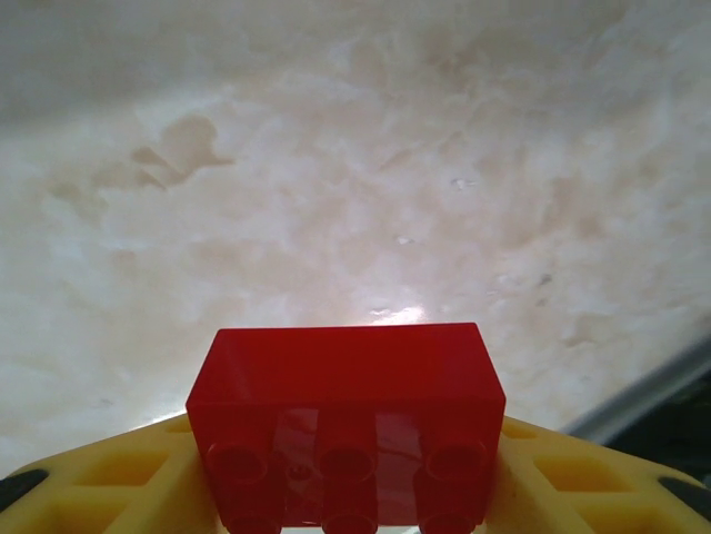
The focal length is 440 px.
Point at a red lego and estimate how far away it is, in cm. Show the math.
Pixel: (344, 428)
Endpoints: (192, 428), (500, 428)
Size in the image = 500 − 192 = 308 px
Actual size ≈ 4.9 cm
Depth = focal length × actual size ÷ size in the image = 440 × 4.9 ÷ 308 = 7.0 cm
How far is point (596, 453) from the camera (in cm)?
7.1
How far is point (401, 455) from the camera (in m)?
0.071
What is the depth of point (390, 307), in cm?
26.5
